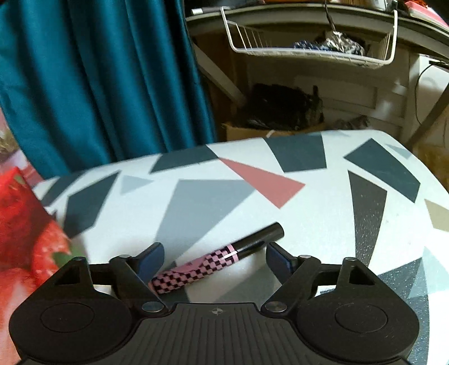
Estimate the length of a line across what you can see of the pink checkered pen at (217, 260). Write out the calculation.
Actual size ≈ 1.6 cm
Edge pixels: (213, 251), (221, 269)
Size in the image = sqrt((221 - 213)^2 + (269 - 251)^2) = 20 px
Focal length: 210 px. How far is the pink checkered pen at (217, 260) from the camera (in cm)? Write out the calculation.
Depth = focal length * actual size / size in the image = 210 * 1.6 / 20 = 16.8 cm
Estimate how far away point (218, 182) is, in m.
0.267
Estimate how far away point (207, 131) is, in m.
0.550
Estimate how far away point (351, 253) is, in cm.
15.3
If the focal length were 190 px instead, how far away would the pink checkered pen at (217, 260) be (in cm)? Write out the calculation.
Depth = focal length * actual size / size in the image = 190 * 1.6 / 20 = 15.2 cm
